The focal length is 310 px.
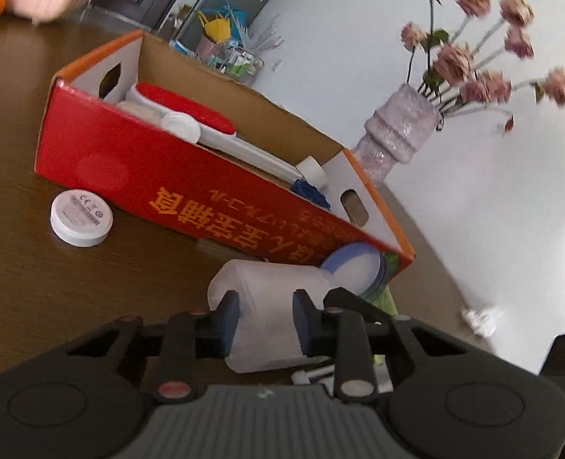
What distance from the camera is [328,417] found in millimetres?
52

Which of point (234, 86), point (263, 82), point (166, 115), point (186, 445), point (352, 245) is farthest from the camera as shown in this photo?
point (263, 82)

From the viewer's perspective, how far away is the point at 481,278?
599 mm

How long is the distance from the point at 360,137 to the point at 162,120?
3.076 feet

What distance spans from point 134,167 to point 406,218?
2.296 ft

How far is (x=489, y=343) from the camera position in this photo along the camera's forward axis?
516 millimetres

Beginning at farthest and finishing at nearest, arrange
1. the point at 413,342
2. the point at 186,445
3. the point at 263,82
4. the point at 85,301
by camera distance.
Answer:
the point at 263,82 > the point at 85,301 > the point at 413,342 > the point at 186,445

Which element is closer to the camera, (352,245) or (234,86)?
(352,245)

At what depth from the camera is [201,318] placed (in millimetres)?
103

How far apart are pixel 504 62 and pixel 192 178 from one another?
919 mm

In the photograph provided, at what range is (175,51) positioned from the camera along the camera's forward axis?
0.311m

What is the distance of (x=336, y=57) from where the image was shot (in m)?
1.319

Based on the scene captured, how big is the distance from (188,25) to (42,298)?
3056mm

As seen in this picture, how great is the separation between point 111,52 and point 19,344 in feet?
0.743

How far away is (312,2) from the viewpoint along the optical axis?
65.95 inches

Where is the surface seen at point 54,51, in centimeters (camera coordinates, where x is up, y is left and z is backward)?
(22.4, 28.4, -26.7)

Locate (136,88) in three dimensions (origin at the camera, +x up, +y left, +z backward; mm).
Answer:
(140, 144, -265)

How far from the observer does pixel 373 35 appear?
3.743ft

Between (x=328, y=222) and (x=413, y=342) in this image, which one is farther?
(x=328, y=222)

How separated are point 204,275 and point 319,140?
294 millimetres

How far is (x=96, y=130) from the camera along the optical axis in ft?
0.480

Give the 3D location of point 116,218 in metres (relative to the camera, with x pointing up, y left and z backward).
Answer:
(0.007, 0.108, -0.185)

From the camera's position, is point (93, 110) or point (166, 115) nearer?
point (93, 110)
